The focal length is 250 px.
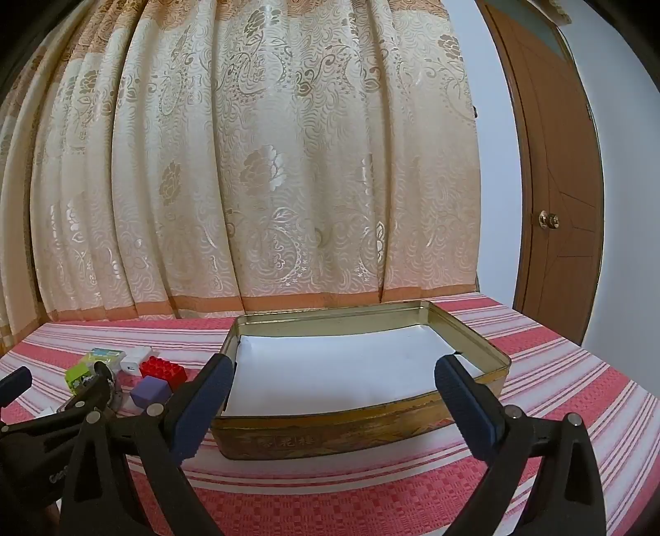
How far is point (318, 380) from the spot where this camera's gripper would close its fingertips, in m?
0.158

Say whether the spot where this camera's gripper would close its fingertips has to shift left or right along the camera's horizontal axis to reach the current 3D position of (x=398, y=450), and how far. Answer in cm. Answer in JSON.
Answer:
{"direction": "right", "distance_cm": 5.4}

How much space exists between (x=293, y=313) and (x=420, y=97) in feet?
1.521

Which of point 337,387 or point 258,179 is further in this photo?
point 258,179

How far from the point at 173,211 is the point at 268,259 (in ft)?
0.689

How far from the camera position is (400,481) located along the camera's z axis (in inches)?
5.66

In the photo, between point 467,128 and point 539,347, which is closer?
point 539,347

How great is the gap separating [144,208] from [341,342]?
42.9 centimetres

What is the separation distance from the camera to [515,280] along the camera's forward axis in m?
0.650

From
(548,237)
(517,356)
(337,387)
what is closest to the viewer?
(337,387)

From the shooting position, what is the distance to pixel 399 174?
40.8cm

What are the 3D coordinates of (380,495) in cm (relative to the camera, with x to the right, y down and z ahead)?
(3.4, 15.3, 13.4)

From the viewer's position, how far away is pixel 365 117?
376 mm

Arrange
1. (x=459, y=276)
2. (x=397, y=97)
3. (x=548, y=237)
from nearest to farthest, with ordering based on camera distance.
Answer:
(x=397, y=97) < (x=459, y=276) < (x=548, y=237)

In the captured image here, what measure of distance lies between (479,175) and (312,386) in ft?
1.695

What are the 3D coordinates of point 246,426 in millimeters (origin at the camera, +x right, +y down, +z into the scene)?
(-62, 102, 153)

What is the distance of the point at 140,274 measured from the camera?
0.384 m

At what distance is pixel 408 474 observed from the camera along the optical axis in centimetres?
15.0

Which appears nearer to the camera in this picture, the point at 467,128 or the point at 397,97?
the point at 397,97

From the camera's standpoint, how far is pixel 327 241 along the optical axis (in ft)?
1.536

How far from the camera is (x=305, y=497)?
0.135 meters

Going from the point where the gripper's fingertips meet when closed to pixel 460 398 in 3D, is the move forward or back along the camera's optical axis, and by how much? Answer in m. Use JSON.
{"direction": "back", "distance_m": 0.051}

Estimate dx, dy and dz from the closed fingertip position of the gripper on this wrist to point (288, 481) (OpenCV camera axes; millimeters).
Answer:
(-35, 114, 19)

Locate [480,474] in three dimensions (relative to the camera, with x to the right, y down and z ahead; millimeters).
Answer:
(117, 151, 132)

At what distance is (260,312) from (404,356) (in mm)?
291

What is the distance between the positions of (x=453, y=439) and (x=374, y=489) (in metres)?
0.086

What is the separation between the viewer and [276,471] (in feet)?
0.512
